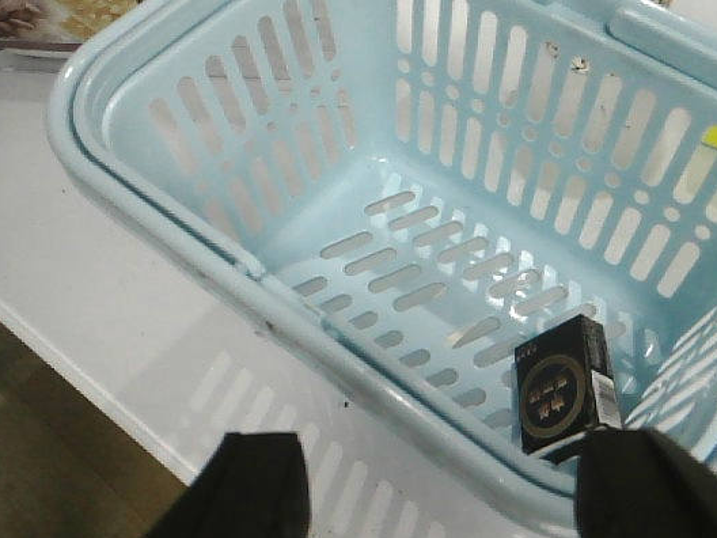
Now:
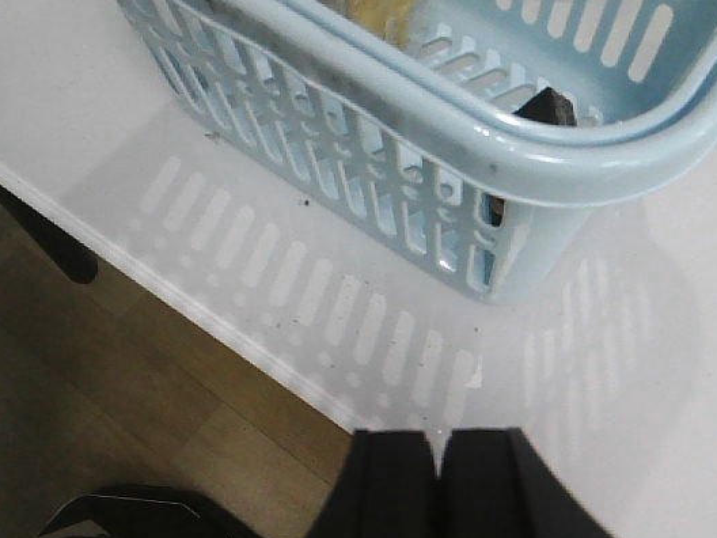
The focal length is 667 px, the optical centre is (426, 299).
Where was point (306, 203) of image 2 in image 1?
[345, 404]
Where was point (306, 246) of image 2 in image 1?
[343, 448]
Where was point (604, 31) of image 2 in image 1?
[633, 251]
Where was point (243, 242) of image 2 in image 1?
hidden
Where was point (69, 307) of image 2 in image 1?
hidden
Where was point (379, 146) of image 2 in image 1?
hidden
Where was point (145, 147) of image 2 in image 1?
[199, 342]
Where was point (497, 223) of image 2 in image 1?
hidden
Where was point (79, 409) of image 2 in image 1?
[113, 509]
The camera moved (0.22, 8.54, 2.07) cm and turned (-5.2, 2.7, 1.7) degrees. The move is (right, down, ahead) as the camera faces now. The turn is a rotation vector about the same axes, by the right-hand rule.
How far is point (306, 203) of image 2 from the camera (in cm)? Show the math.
In image 1: (345, 404)
Lens distortion: small
Corrected for the turn = (345, 404) rotated by (5.2, -2.7, -1.7) degrees = (316, 346)
Parallax in y = 346 - 203 = 143 px
Pixels from centre = 346 - 299 = 47 px
Depth = (focal length * move down - pixels from centre * move ahead) / parallax = (667 * 8.54 - 47 * 2.07) / 143 = (5696.18 - 97.29) / 143 = 5598.89 / 143 = 39.2 cm
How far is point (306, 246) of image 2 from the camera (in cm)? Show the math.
In image 1: (343, 448)
Lens distortion: small
Corrected for the turn = (343, 448) rotated by (5.2, -2.7, -1.7) degrees = (316, 389)
Parallax in y = 389 - 246 = 143 px
Pixels from centre = 389 - 299 = 90 px
Depth = (focal length * move down - pixels from centre * move ahead) / parallax = (667 * 8.54 - 90 * 2.07) / 143 = (5696.18 - 186.3) / 143 = 5509.88 / 143 = 38.5 cm
